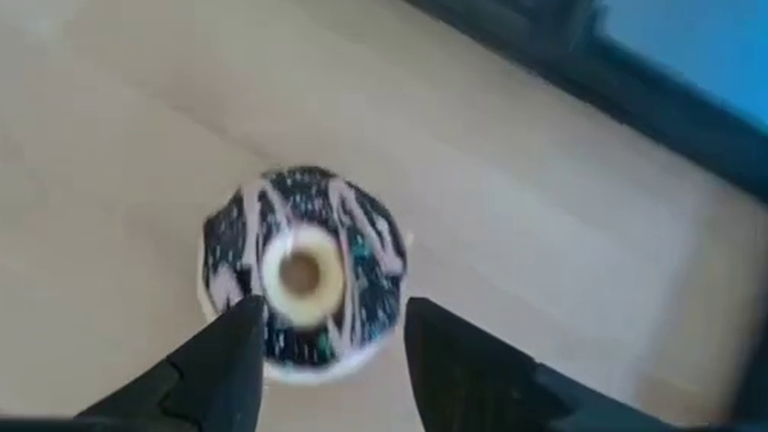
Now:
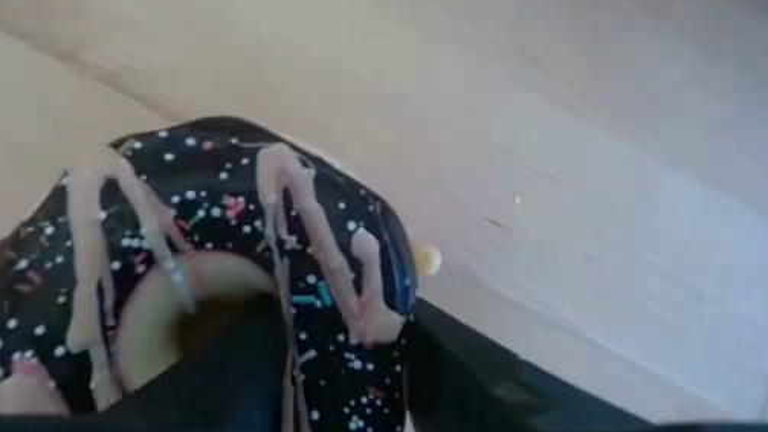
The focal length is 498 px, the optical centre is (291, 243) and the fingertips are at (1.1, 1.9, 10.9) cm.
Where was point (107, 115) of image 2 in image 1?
[238, 160]
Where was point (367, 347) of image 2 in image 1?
[389, 275]
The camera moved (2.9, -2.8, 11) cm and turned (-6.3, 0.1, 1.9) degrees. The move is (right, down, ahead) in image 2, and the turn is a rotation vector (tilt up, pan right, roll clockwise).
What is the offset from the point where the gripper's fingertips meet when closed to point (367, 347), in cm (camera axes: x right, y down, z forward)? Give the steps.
Same point in image 1: (389, 275)
Lens distortion: small
Without the rotation = (389, 275) rotated by (6.3, -0.1, -1.9) degrees = (388, 217)
Disparity in y = 217 − 347 = -130 px
Pixels from centre = 217 − 243 = -26 px
Depth = (focal length × move down − pixels from centre × move ahead) ÷ disparity = (498 × (-2.8) − (-26) × 11) ÷ (-130) = (-1394.4 − (-286)) ÷ (-130) = -1108.4 ÷ (-130) = 8.5 cm
Right of the camera = (x − centre x) × depth ÷ focal length = (367 − 291) × 8.5 ÷ 498 = 1.3 cm
Down from the camera = (y − centre y) × depth ÷ focal length = (347 − 243) × 8.5 ÷ 498 = 1.8 cm
From the fingertips = (right, down, depth) − fingertips = (1.3, 1.8, 8.5) − (1.1, 1.9, 10.9) = (0.2, -0.1, -2.4) cm
Between the fingers? yes
